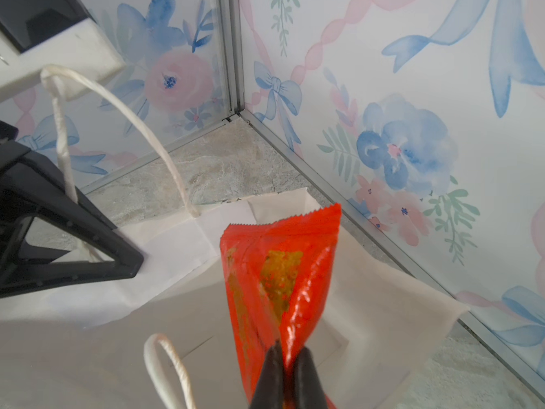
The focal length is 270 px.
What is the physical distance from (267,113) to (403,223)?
0.368m

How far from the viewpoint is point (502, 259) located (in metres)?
0.346

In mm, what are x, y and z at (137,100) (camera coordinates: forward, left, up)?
(546, 257, 186)

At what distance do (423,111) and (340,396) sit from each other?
0.319 meters

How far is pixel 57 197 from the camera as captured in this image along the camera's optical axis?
154mm

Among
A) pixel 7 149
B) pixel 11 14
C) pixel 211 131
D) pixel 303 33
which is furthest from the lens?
pixel 211 131

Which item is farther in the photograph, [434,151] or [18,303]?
[434,151]

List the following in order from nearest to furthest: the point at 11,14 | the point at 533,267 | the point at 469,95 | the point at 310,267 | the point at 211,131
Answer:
the point at 310,267 → the point at 11,14 → the point at 469,95 → the point at 533,267 → the point at 211,131

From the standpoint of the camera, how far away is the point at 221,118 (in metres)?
0.691

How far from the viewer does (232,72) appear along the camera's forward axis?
0.615 metres

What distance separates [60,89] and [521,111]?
1.228 feet

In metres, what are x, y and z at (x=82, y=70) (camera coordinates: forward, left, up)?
(0.129, 0.085, 0.056)

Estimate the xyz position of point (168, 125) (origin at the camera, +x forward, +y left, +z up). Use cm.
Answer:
(61.8, 22.5, 16.2)

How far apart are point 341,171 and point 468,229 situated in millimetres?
229

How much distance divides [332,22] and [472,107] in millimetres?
219

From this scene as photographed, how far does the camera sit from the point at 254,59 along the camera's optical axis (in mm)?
569

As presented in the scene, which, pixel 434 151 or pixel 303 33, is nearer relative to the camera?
pixel 434 151

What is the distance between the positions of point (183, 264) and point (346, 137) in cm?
36.2

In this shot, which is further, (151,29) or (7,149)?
(151,29)

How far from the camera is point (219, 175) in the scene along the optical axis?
0.545 meters

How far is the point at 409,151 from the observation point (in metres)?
0.385

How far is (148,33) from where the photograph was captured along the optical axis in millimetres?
485

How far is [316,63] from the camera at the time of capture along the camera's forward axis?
17.48 inches
